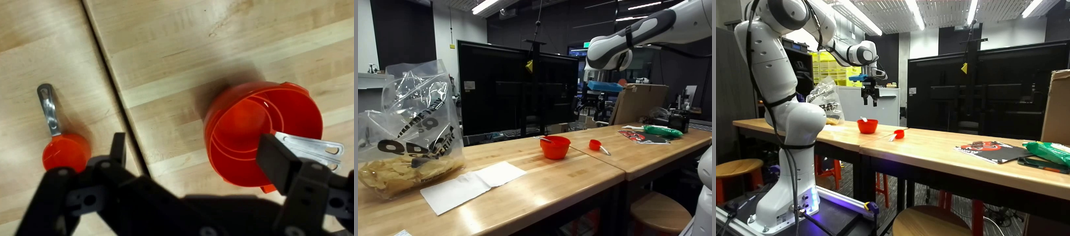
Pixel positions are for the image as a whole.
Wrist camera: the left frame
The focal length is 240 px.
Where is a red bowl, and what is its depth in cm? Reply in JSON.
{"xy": [235, 175], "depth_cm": 31.0}
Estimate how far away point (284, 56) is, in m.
0.326
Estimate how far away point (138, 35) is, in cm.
30.5
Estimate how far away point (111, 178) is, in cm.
10.5
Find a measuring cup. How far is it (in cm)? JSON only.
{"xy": [67, 152], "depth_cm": 33.4}
